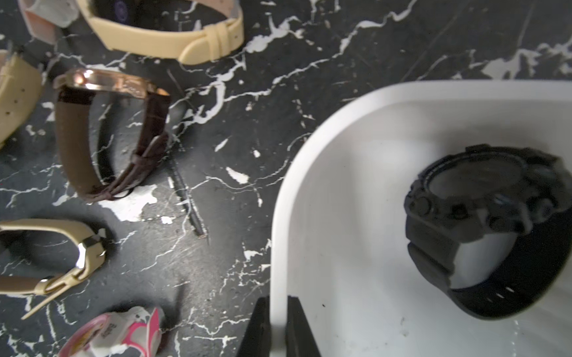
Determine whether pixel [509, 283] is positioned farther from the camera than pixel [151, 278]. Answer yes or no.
No

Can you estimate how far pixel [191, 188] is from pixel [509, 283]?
Somewhere around 18.4 centimetres.

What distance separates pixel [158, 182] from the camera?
13.9 centimetres, roughly.

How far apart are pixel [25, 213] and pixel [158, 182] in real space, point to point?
Somewhere around 9.1 centimetres.

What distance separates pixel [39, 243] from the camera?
14.0 centimetres or so.

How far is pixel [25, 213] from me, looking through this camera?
Depth: 13.9 centimetres.

